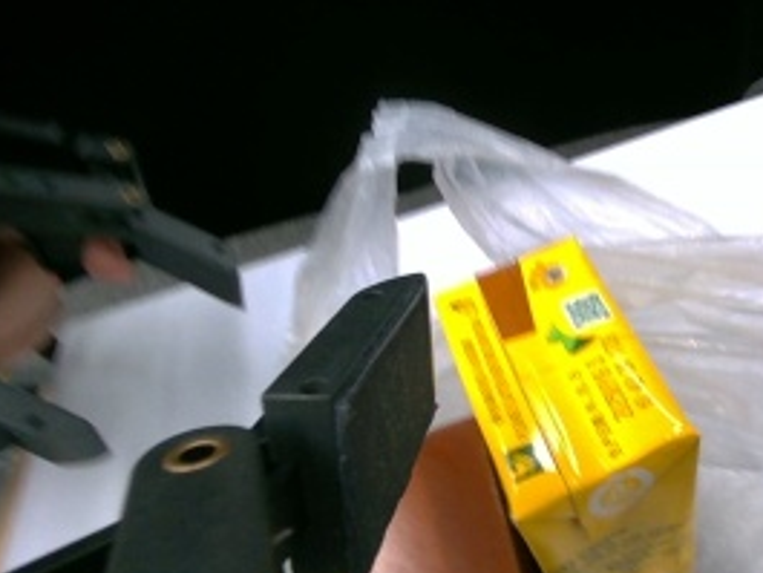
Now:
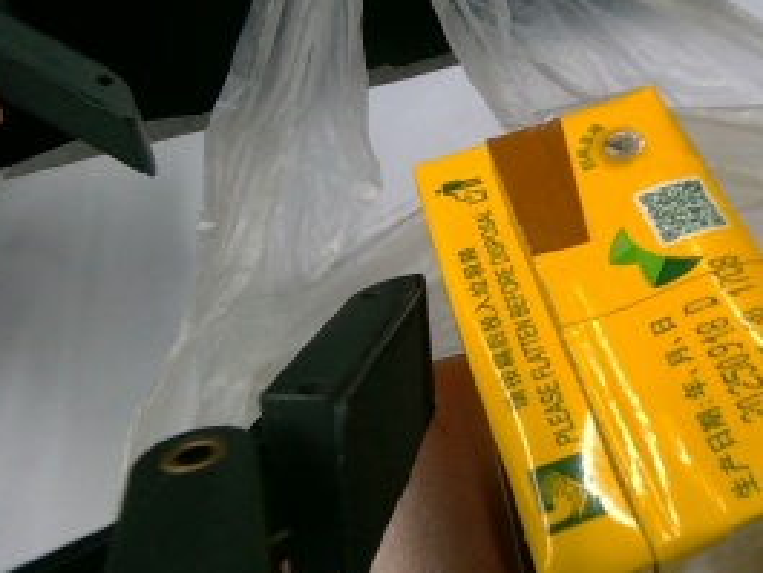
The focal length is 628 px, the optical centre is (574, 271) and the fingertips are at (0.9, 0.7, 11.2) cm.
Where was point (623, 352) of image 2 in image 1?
[552, 391]
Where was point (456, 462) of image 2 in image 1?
[472, 502]
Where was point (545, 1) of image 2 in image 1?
[508, 184]
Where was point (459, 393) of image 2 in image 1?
[465, 444]
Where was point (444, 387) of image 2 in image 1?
[458, 442]
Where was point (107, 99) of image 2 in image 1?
[224, 259]
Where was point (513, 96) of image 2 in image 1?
[496, 240]
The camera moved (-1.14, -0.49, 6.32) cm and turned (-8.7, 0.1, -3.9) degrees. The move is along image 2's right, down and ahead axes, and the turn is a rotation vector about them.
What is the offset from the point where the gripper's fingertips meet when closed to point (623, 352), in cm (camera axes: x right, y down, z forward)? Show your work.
Same point in image 1: (552, 391)
Lens distortion: small
Without the rotation = (552, 391) rotated by (8.7, -0.1, 3.9) degrees = (547, 293)
Disparity in x = 547 - 623 = -76 px
Pixels from centre = 547 - 574 = -27 px
Depth = (focal length * move right - pixels from centre * move ahead) / disparity = (628 * (-1.14) - (-27) * 6.32) / (-76) = (-715.92 - (-170.64)) / (-76) = -545.28 / (-76) = 7.2 cm
Right of the camera = (x - centre x) * depth / focal length = (623 - 574) * 7.2 / 628 = 0.6 cm
Down from the camera = (y - centre y) * depth / focal length = (352 - 271) * 7.2 / 628 = 0.9 cm
From the fingertips = (right, down, depth) - fingertips = (0.6, 0.9, 7.2) - (0.9, 0.7, 11.2) = (-0.3, 0.2, -4.0) cm
Between the fingers? maybe
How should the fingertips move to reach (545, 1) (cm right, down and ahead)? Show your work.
Same point in image 1: (508, 184)
Lens distortion: small
Without the rotation = (508, 184) rotated by (8.7, -0.1, 3.9) degrees = (514, 79)
Disparity in y = 79 - 1 = 78 px
Pixels from centre = 79 - 271 = -192 px
Depth = (focal length * move down - pixels from centre * move ahead) / disparity = (628 * (-0.49) - (-192) * 6.32) / 78 = (-307.72 - (-1213.44)) / 78 = 905.72 / 78 = 11.6 cm
Right of the camera = (x - centre x) * depth / focal length = (545 - 574) * 11.6 / 628 = -0.5 cm
Down from the camera = (y - centre y) * depth / focal length = (1 - 271) * 11.6 / 628 = -5.0 cm
From the fingertips = (right, down, depth) - fingertips = (-0.5, -5.0, 11.6) - (0.9, 0.7, 11.2) = (-1.4, -5.7, 0.4) cm
Between the fingers? no
